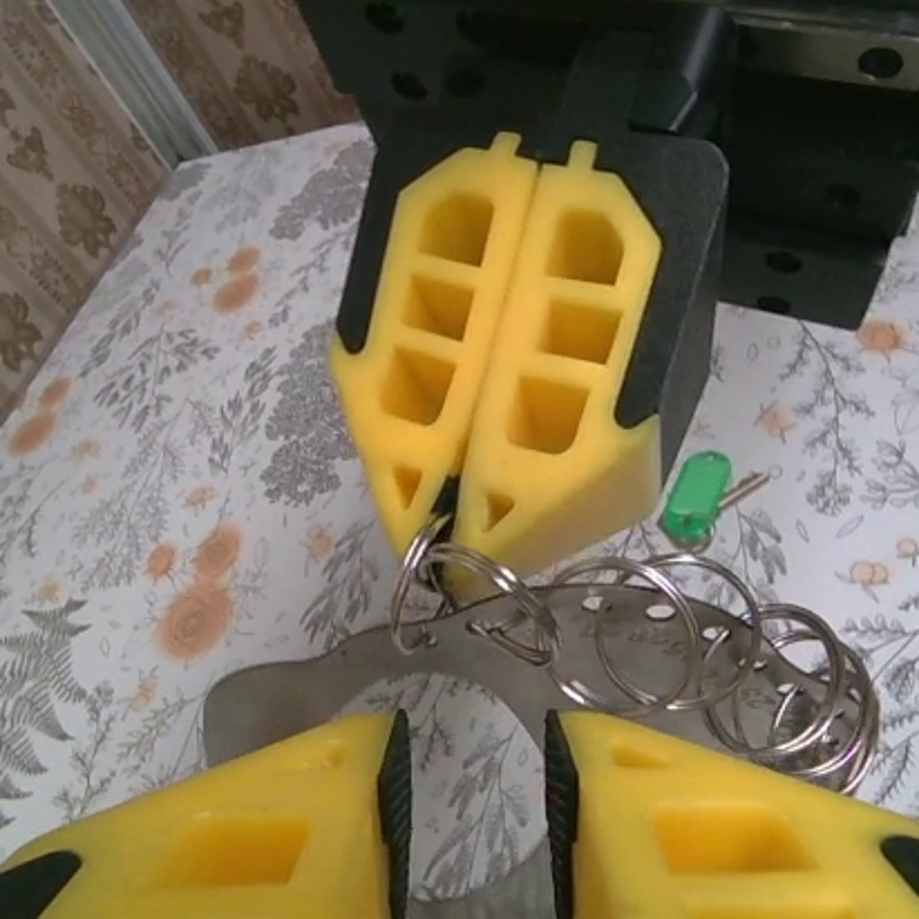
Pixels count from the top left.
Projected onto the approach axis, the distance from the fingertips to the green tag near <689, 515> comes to 0.26 meters.
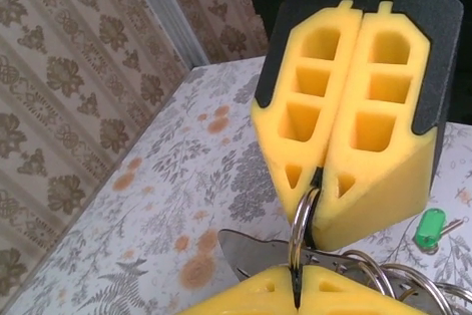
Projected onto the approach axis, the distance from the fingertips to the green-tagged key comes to 0.24 meters.
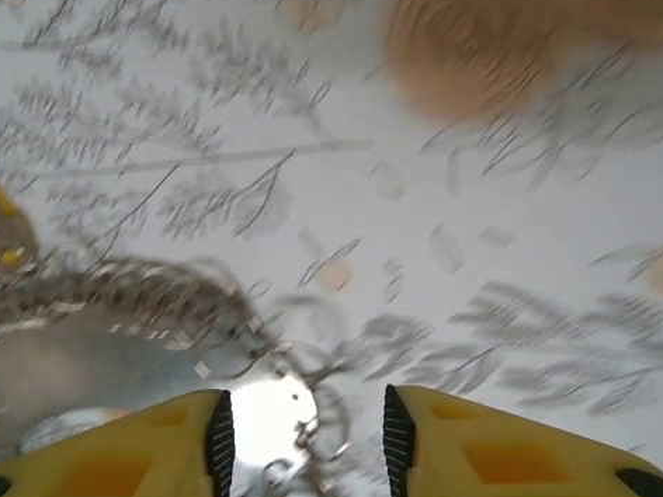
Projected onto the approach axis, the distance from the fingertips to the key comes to 0.12 meters.
